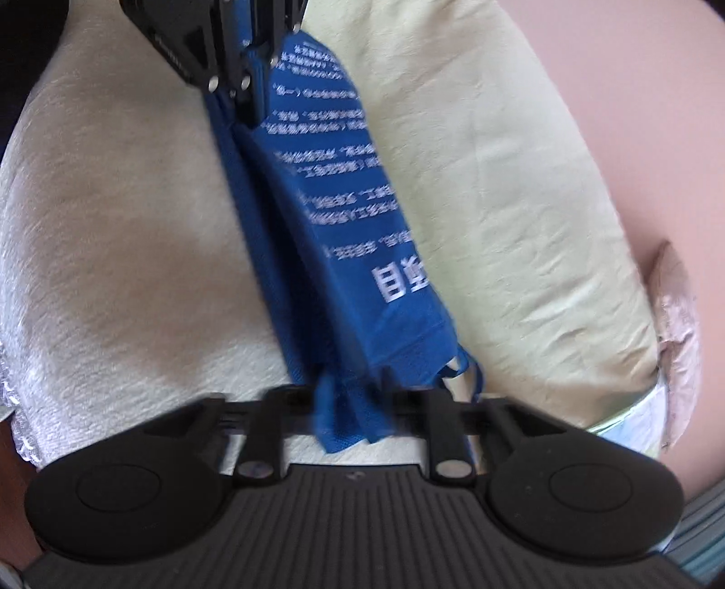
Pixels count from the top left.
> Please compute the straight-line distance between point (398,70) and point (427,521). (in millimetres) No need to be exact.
Roughly 760 mm.
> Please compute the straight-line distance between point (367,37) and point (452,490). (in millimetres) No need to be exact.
Roughly 836 mm.
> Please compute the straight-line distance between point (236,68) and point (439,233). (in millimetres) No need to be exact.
Roughly 525 mm.
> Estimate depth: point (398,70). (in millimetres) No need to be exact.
Roughly 600 mm.
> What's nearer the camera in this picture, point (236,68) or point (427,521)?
Point (427,521).
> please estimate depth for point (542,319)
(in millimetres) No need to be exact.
Roughly 616 mm.
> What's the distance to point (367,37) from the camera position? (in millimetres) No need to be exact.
Roughly 609 mm.
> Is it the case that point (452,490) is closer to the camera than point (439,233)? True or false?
True.
